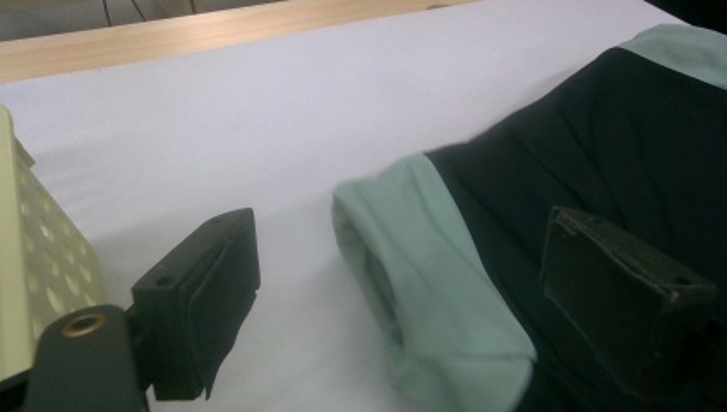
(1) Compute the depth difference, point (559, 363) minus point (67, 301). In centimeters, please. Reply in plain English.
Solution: About 3.6 cm.
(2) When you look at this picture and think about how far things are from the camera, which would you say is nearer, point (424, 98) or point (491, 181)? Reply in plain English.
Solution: It looks like point (491, 181) is nearer.
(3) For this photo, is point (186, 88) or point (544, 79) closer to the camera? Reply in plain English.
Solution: Point (186, 88) is in front.
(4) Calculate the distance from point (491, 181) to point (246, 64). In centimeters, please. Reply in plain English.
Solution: Best guess: 20.8 cm.
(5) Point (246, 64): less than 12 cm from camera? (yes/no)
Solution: No.
